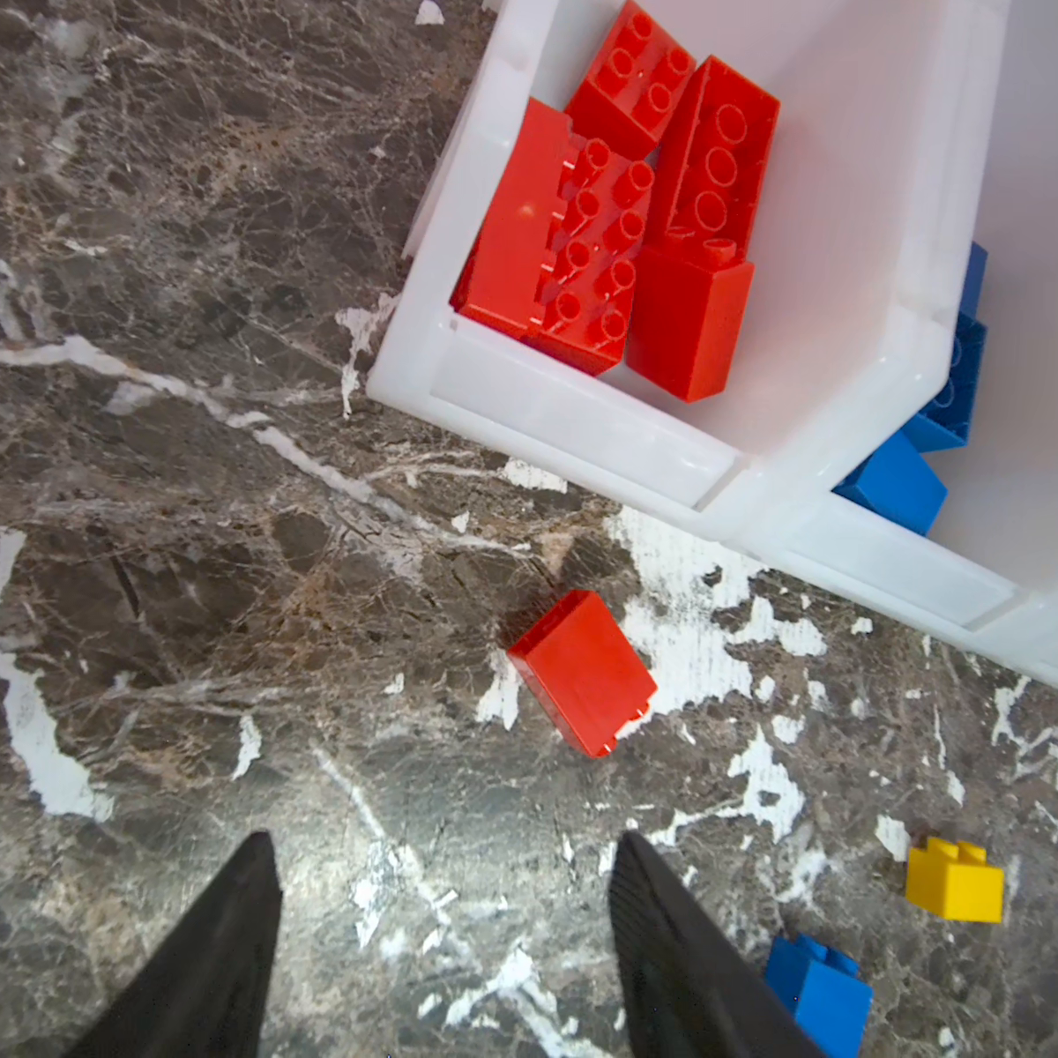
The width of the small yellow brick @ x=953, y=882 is 3.7 centimeters.
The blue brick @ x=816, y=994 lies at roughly 20.7 centimeters from the camera.
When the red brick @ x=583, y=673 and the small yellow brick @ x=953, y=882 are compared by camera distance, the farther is the small yellow brick.
